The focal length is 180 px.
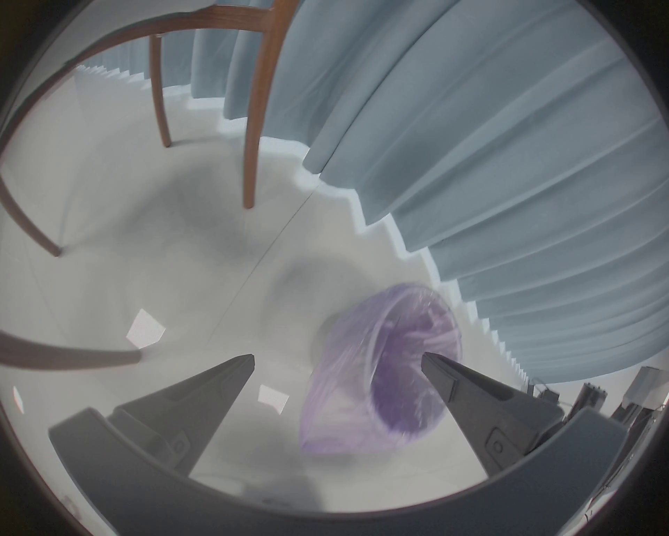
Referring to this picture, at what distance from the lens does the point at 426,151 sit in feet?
1.113

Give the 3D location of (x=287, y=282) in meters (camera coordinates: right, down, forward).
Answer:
(-0.109, 0.033, 0.419)

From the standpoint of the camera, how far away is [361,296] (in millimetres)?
503

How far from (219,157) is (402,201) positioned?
52.7 centimetres

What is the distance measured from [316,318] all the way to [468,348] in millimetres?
784

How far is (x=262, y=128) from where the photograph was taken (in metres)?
0.234

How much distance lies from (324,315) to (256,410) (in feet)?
0.882

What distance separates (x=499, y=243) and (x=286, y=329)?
66.9 cm

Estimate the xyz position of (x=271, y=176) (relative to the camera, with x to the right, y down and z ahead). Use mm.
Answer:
(-180, -268, 475)

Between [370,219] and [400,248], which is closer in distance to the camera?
[370,219]

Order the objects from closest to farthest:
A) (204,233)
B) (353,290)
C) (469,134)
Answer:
(469,134) < (204,233) < (353,290)

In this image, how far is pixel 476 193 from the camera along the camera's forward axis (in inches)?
14.66

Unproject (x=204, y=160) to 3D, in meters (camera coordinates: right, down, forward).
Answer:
(-0.359, -0.300, 0.388)

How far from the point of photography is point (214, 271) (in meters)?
0.347

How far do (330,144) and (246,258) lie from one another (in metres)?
0.350

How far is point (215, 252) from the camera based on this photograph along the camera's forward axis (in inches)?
14.09

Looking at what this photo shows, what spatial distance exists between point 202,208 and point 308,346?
0.418m

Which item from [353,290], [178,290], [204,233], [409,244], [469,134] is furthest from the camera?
[409,244]

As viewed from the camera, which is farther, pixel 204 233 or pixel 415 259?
pixel 415 259

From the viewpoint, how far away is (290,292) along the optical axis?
0.416m

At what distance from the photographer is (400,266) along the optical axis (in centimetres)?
61.3

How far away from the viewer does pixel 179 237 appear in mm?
324

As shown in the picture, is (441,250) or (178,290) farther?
(441,250)
